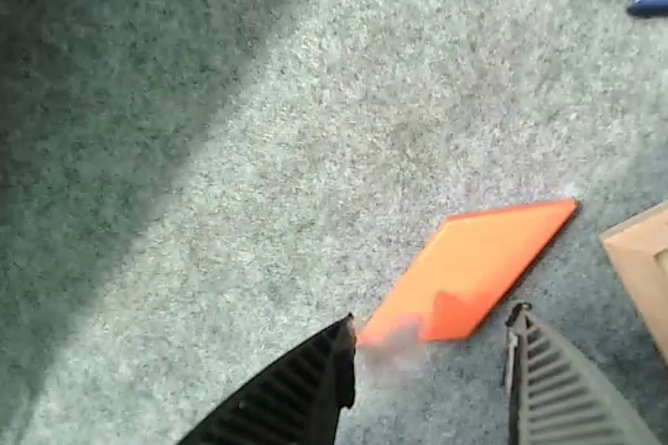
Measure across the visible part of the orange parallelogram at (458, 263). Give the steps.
Physical size: about 2.5 cm
Edges: (430, 239), (499, 298)
Size in the image = sqrt((499 - 430)^2 + (298 - 239)^2) = 91 px
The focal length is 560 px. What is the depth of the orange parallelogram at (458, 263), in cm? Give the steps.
Distance from the camera = focal length * physical size / size in the image = 560 * 2.5 / 91 = 15.4 cm
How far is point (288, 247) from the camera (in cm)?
17.3
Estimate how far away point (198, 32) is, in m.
0.16
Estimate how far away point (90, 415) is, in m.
0.20
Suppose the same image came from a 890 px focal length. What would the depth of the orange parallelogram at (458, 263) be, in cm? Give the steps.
Distance from the camera = focal length * physical size / size in the image = 890 * 2.5 / 91 = 24.5 cm
